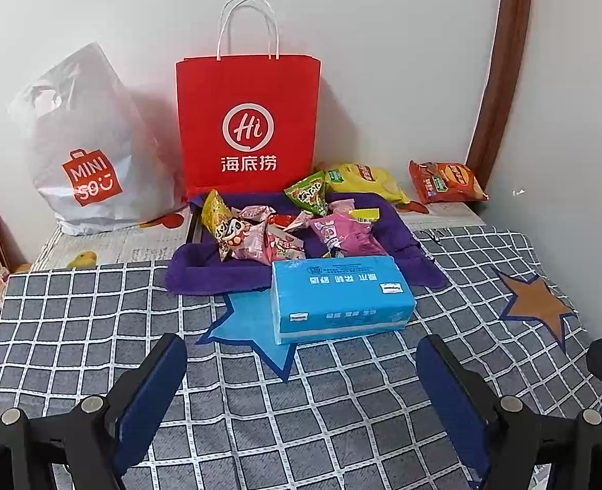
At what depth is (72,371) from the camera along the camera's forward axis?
281 millimetres

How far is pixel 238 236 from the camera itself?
1.407 feet

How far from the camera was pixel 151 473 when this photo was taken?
21.2cm

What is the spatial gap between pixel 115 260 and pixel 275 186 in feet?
0.995

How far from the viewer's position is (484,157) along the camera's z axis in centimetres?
71.3

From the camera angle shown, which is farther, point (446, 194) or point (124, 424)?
point (446, 194)

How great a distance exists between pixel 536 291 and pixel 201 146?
0.622 m

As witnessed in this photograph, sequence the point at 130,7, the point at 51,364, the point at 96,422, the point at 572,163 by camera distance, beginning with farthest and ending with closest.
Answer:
the point at 572,163
the point at 130,7
the point at 51,364
the point at 96,422

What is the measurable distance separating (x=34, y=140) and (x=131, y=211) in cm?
21.7

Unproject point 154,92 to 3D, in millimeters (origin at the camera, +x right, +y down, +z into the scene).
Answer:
(-274, -287, 511)

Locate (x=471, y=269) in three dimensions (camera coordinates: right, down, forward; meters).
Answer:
(0.282, 0.040, 0.479)

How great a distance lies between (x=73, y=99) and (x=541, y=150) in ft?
2.870

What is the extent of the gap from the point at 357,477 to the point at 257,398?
12.6 centimetres

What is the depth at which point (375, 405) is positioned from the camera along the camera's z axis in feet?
0.947

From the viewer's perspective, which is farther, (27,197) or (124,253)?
(27,197)

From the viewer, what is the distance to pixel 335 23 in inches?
19.73

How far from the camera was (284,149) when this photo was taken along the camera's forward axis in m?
0.534

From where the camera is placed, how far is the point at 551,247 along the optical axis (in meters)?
0.547

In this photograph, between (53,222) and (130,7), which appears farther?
(53,222)

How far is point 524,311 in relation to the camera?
1.311ft

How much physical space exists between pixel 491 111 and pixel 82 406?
2.829ft

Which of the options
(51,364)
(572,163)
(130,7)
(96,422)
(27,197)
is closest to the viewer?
(96,422)

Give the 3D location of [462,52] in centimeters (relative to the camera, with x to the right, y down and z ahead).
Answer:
(36.5, -44.0, 56.8)
